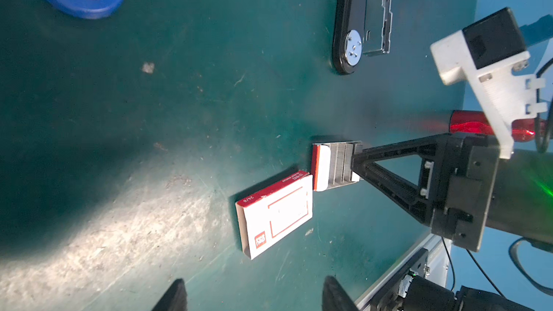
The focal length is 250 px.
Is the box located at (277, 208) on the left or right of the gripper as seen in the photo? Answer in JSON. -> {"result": "right"}
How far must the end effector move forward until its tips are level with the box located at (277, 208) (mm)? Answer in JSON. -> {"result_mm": 83}
